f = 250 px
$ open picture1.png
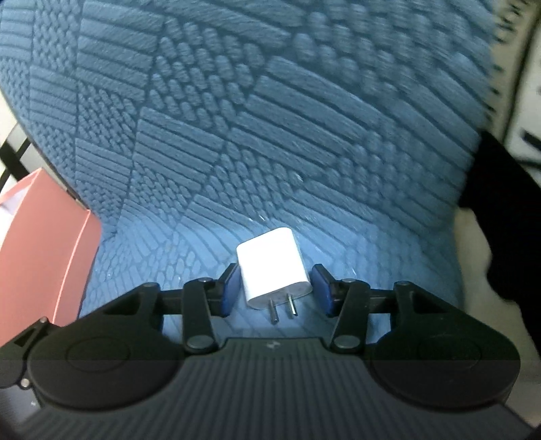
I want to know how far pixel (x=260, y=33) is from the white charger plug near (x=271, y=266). 11.3 cm.
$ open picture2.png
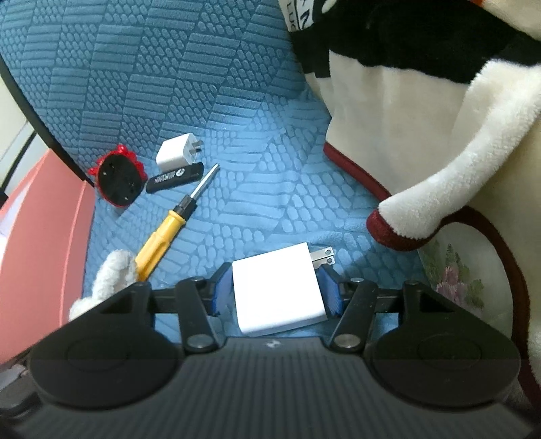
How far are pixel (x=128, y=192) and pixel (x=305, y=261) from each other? 25.3 cm.
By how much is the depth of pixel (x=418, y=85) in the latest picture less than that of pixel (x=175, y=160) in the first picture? 6.1 cm.
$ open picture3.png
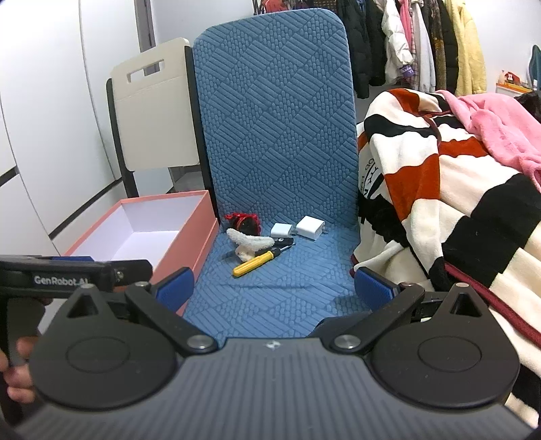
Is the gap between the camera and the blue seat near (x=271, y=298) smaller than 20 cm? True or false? False.
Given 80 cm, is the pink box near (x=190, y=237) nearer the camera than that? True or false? True.
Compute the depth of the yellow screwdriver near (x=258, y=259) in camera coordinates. 51.9 cm.
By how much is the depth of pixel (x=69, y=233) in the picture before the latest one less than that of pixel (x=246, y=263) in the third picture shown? 26.0 cm.
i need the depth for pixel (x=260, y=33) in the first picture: 8.7 cm.
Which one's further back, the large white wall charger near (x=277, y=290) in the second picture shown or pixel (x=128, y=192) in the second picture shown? Pixel (x=128, y=192) in the second picture shown.
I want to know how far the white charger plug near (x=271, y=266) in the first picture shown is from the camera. 13.0 cm.
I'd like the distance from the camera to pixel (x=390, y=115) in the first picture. 10.2 cm.
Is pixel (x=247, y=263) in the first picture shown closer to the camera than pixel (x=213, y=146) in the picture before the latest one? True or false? True.
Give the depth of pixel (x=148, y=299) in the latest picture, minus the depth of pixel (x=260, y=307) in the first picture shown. -6.1 cm.
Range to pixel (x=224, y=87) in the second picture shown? 28.5 cm.
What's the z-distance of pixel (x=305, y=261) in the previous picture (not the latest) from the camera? 13.6 cm.
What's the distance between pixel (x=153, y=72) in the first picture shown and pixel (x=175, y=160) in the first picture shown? 6.4 cm.
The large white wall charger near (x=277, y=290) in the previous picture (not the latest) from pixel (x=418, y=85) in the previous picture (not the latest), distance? 12.9 cm.
